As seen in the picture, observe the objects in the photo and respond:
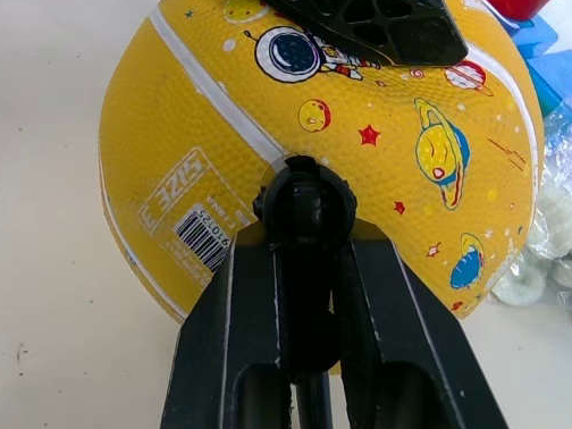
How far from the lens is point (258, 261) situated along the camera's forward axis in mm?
77

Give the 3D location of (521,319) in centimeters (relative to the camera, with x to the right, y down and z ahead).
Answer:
(18.4, 8.2, 35.9)

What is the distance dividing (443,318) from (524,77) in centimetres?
10.2

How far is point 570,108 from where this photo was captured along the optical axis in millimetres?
359

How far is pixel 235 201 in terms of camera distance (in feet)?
0.34

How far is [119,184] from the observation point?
0.12 metres

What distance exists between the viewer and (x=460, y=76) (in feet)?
0.39

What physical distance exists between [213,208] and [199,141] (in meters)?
0.02

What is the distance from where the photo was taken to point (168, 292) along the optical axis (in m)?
0.12

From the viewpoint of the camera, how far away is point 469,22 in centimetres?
12.8

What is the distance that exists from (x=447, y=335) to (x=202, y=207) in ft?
0.20

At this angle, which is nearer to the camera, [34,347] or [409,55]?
[409,55]

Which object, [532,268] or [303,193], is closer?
[303,193]

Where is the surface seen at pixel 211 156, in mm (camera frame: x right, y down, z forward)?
(-18, -14, 104)

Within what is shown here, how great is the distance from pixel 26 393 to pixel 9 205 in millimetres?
87

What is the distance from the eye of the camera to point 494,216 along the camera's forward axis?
0.395ft

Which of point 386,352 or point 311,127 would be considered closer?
point 386,352
